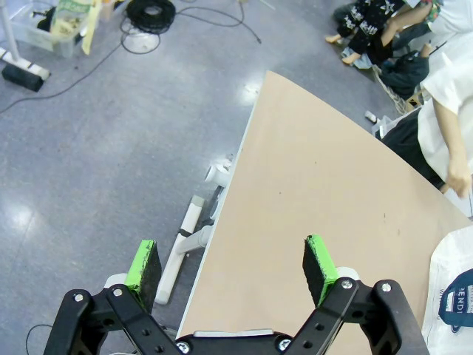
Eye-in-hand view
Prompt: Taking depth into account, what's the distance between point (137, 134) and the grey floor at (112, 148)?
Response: approximately 146 millimetres

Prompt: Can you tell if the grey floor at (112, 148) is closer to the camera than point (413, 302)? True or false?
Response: false

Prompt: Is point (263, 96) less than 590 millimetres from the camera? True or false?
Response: true

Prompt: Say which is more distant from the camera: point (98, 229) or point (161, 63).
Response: point (161, 63)

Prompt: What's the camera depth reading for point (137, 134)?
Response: approximately 1270 millimetres

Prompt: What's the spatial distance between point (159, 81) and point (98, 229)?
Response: approximately 869 millimetres

